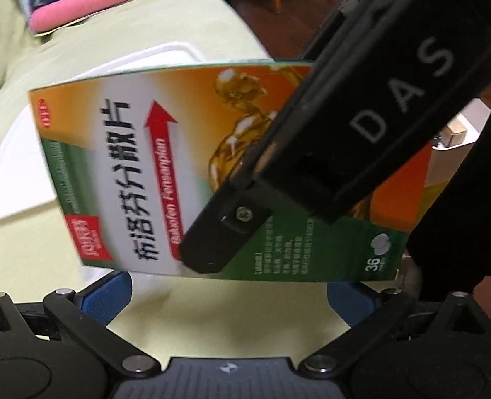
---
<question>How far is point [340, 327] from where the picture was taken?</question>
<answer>0.158 m.</answer>
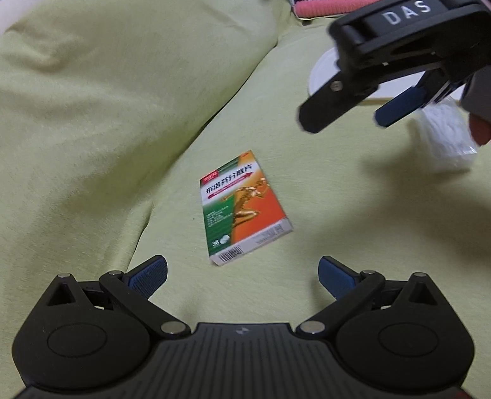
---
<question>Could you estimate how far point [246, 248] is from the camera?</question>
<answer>0.230 m.</answer>
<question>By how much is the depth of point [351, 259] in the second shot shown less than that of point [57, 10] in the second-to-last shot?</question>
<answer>0.508 m.</answer>
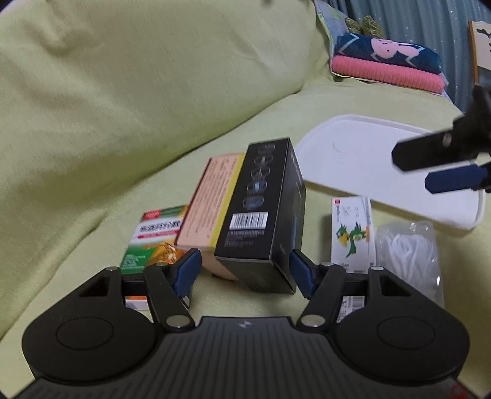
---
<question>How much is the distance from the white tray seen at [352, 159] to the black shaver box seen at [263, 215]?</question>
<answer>0.193 m.</answer>
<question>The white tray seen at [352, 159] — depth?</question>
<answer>0.291 m.</answer>
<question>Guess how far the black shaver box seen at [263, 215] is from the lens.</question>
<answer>0.167 m.</answer>
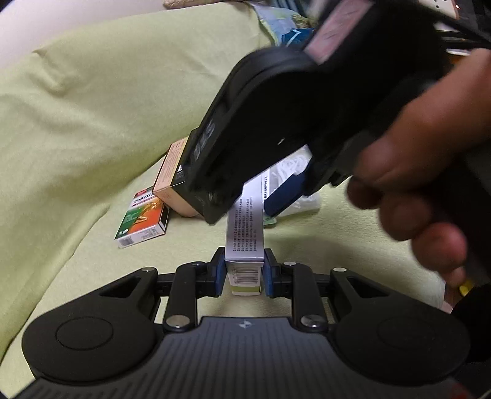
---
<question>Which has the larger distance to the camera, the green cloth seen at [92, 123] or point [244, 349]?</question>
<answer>The green cloth seen at [92, 123].</answer>
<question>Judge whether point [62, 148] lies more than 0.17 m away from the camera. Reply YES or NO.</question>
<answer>YES.</answer>
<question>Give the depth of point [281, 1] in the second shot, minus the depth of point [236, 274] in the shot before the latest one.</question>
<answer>0.554 m.</answer>
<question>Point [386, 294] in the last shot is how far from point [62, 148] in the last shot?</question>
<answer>0.520 m.</answer>
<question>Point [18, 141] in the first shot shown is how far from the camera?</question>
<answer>0.311 m.</answer>
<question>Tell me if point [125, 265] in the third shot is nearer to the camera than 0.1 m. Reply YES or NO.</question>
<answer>NO.</answer>
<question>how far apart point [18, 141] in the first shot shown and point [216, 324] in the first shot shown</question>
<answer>0.335 m.</answer>
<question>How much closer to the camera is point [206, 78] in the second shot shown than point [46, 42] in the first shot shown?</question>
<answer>0.282 m.</answer>
